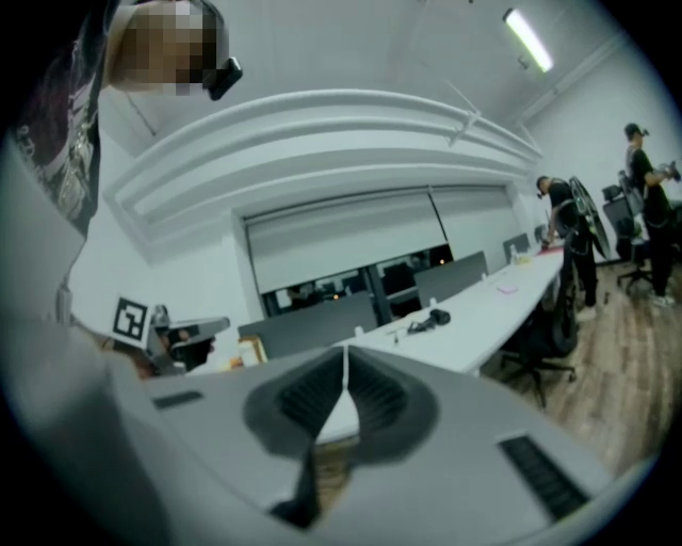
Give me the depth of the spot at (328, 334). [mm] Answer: The spot at (328, 334) sits about 885 mm away.
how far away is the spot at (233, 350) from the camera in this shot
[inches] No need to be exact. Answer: It's roughly 34 in from the lens.
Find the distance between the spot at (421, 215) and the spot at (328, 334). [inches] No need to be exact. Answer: About 53 in.
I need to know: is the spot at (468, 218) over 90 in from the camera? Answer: No
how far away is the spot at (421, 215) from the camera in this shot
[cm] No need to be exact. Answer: Somewhere near 143 cm.
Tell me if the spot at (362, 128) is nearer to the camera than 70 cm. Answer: No
